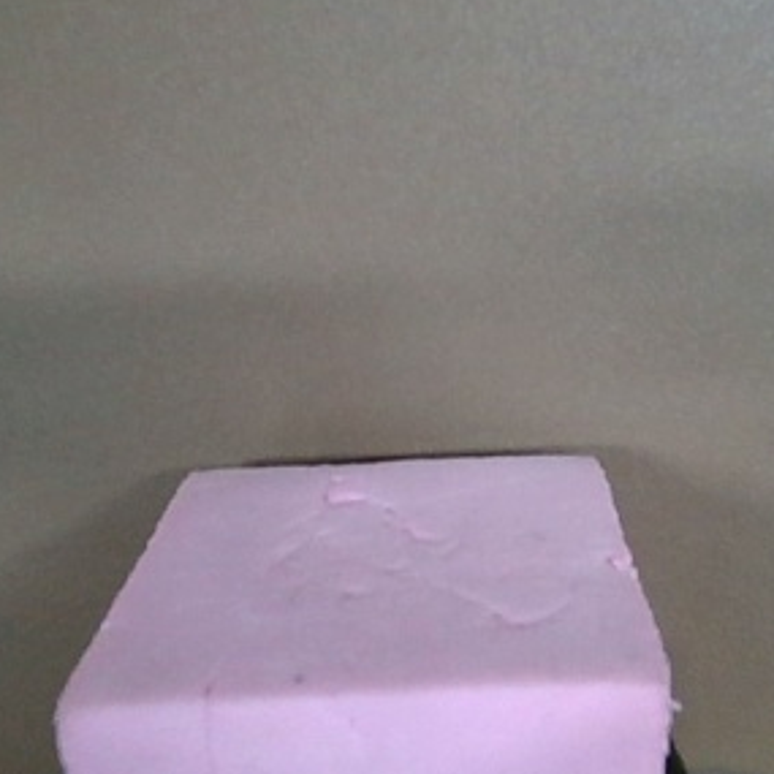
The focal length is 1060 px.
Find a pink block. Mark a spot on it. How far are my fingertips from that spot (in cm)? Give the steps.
Where the fingertips would meet: at (395, 702), depth: about 16.4 cm
Pink block: at (365, 715), depth: about 10.5 cm
Forward = object depth - fingertip depth = 10.5 - 16.4 = -5.9 cm
Right of the fingertips: about 0.1 cm
Down from the fingertips: about -2.0 cm
Distance = sqrt(forward^2 + right^2 + down^2) = sqrt((-5.9)^2 + 0.1^2 + (-2.0)^2) = 6.2 cm
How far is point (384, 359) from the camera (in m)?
0.171
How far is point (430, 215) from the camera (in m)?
0.167
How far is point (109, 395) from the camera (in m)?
0.172
